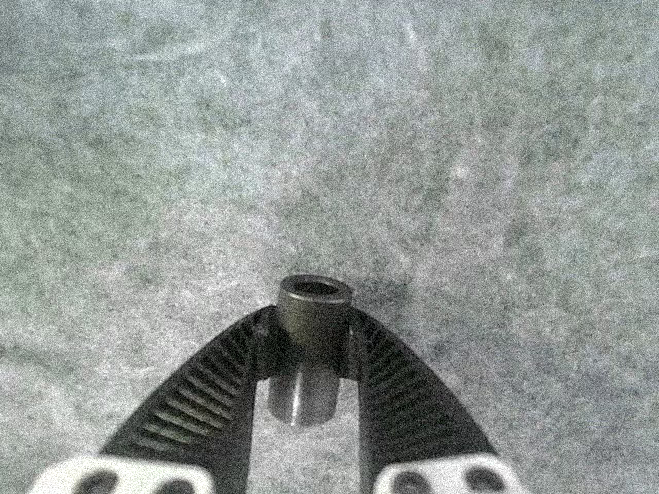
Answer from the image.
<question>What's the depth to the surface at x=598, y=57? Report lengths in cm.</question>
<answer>about 11.1 cm</answer>
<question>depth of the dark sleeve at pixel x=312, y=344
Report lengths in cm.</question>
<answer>about 10.9 cm</answer>
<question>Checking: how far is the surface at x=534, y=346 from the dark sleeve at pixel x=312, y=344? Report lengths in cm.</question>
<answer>about 6.4 cm</answer>
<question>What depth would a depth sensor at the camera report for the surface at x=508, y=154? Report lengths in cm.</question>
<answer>about 11.7 cm</answer>
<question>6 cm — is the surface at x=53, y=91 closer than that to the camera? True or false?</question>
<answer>false</answer>
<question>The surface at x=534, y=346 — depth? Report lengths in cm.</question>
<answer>about 12.9 cm</answer>
